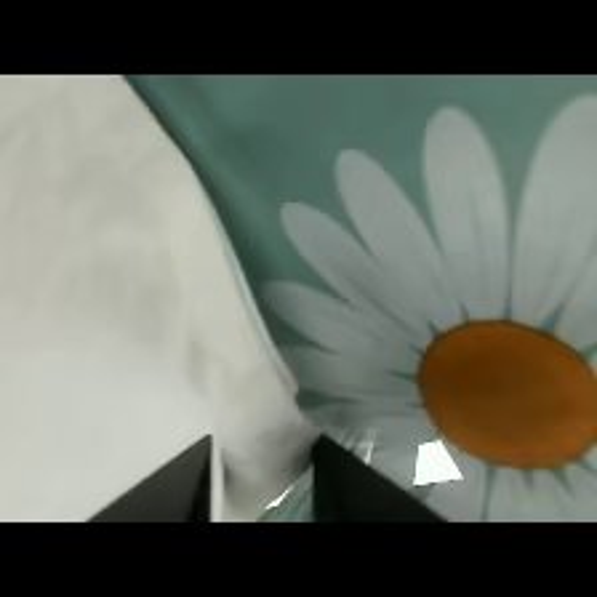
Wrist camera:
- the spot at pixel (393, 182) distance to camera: 12 cm
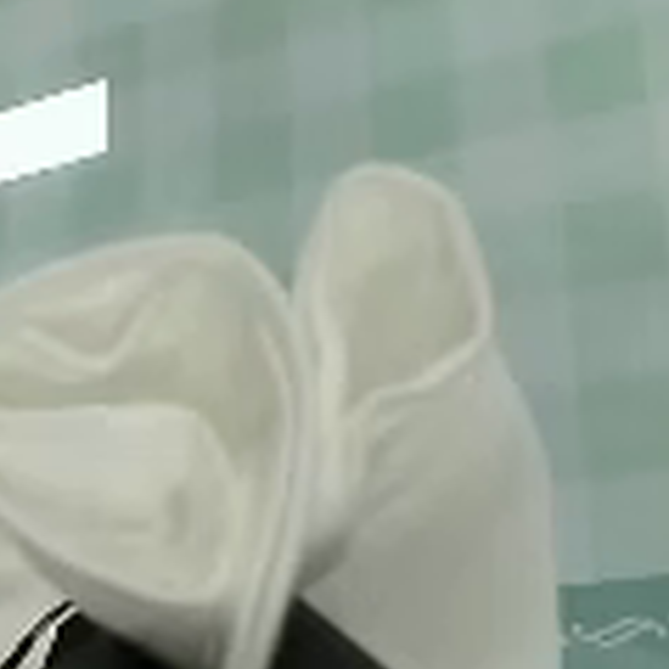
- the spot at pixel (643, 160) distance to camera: 52 cm
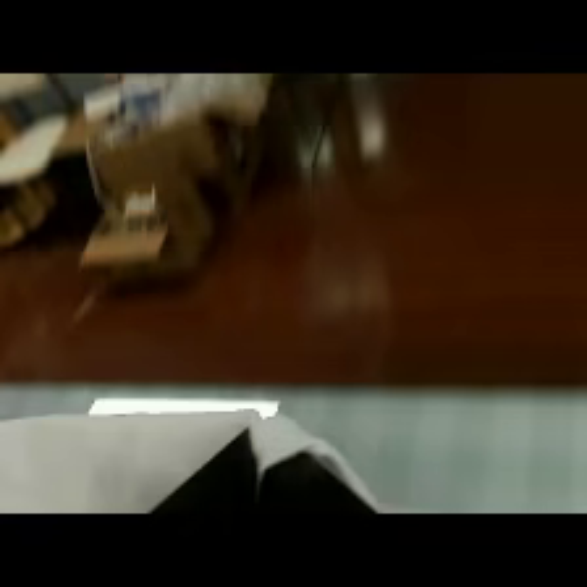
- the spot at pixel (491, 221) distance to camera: 148 cm
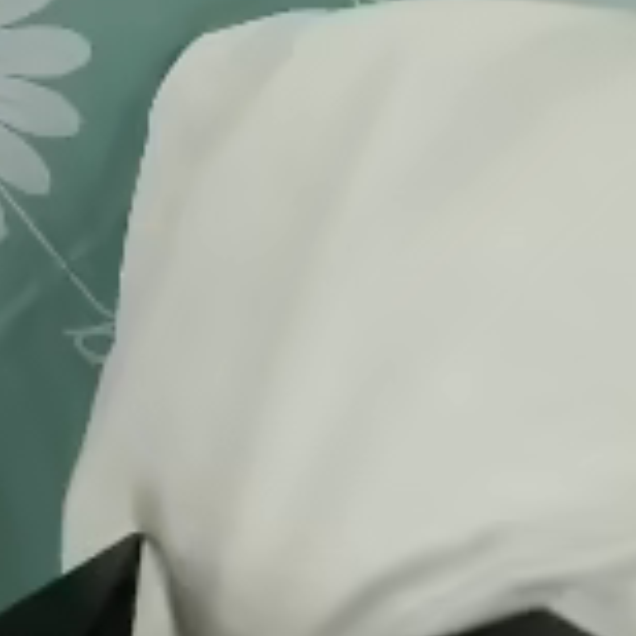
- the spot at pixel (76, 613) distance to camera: 15 cm
